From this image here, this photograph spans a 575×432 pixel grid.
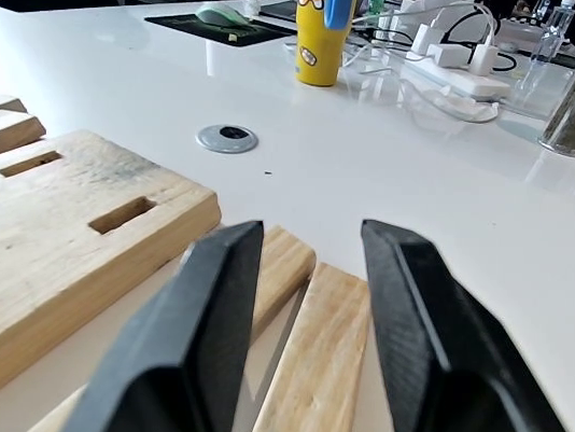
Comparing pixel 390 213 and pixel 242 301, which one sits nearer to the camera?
pixel 242 301

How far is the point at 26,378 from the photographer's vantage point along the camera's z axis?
0.456 ft

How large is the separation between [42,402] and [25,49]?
20.43 inches

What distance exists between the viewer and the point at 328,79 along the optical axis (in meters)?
0.509

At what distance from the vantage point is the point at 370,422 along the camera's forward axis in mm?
138

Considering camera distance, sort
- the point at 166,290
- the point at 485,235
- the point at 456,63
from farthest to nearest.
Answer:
the point at 456,63
the point at 485,235
the point at 166,290

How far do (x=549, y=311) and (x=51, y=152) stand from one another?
0.344 m

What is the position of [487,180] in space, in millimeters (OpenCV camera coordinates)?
(206, -37, 329)

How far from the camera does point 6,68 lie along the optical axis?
40.0 cm

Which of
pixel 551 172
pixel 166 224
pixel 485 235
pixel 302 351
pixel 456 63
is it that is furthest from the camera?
pixel 456 63

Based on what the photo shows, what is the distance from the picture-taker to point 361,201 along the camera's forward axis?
0.888ft

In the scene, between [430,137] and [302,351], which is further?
[430,137]

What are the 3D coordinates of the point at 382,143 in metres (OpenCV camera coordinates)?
(0.109, -0.082, 0.368)

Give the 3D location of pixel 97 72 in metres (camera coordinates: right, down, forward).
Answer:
(-0.239, -0.181, 0.428)

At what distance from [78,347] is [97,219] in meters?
0.067

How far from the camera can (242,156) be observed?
0.305 metres

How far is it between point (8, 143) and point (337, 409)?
0.284 metres

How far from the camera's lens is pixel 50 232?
6.81 inches

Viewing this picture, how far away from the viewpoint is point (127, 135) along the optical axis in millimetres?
310

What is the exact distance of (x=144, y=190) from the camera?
209 mm

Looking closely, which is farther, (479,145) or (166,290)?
(479,145)

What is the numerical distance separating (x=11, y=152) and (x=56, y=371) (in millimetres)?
159

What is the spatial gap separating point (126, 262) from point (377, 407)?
140mm
